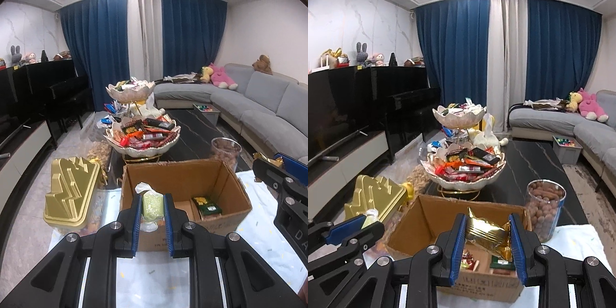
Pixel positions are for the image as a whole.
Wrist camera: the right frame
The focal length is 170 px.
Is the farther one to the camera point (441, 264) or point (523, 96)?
point (523, 96)

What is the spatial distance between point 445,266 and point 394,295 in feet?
0.103

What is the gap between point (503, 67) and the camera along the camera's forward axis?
2234 millimetres

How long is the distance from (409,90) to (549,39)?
2.243 m

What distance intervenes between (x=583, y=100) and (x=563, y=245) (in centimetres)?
238.4

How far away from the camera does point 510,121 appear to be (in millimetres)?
1825

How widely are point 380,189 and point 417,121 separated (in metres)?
1.752

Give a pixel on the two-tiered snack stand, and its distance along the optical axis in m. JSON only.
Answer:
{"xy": [464, 175], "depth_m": 0.523}

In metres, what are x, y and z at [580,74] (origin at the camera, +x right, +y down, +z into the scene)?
(1.764, -1.326, 1.958)

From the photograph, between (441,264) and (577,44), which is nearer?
(441,264)

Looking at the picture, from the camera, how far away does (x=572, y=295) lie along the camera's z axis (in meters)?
0.202

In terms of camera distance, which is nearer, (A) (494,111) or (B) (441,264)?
(B) (441,264)

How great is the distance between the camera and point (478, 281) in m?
0.195

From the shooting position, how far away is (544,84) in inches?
88.44

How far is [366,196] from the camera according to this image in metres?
0.359

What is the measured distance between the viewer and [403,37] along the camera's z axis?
2.210m

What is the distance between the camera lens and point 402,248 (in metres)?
0.280

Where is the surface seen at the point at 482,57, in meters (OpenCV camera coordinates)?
(0.246, -1.459, 2.246)
